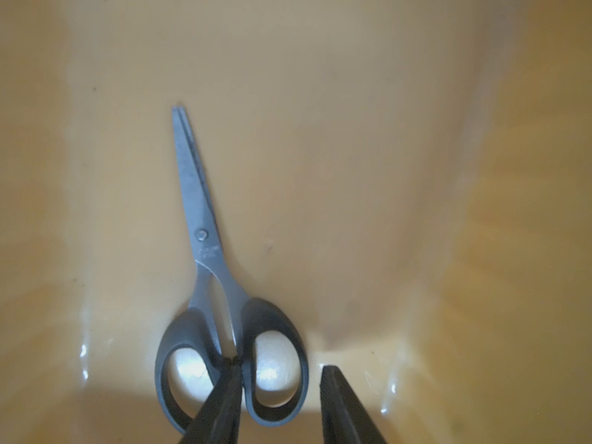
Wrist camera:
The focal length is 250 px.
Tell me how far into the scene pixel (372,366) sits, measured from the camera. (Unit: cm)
11.5 cm

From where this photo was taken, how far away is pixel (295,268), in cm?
10.2 cm

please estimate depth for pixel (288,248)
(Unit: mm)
100 mm

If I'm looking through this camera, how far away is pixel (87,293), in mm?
90 mm

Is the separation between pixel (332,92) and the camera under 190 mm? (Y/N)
Y

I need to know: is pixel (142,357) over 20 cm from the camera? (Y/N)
N

